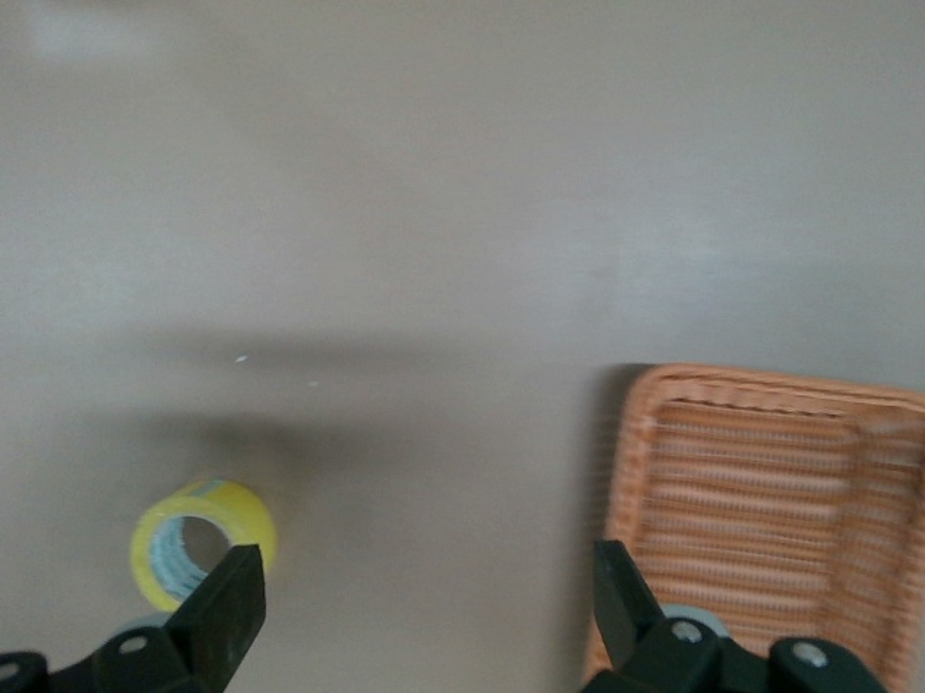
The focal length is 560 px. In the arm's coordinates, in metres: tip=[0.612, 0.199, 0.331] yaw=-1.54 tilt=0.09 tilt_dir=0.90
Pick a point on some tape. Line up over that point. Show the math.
Tape: pixel (165, 571)
Spot straight below the gripper: (475, 396)
Gap right in the picture ≈ -0.269 m
Gap up in the picture ≈ -0.150 m
Picture right, in the arm's axes = (cos(yaw), sin(yaw)) = (cos(-1.54), sin(-1.54)) = (0.031, -1.000)
Picture up, in the arm's axes = (-sin(yaw), cos(yaw)) = (1.000, 0.031)
Move = gap right * picture right + gap up * picture up = -0.269 * (0.031, -1.000) + (-0.150) * (1.000, 0.031) = (-0.158, 0.264) m
Target = tip + move = (0.612, 0.199) + (-0.158, 0.264) = (0.454, 0.463) m
Distance to move = sqrt((-0.158)^2 + 0.264^2) = 0.308 m
Lined up already (within 0.02 m)? 0.308 >= 0.02, so no
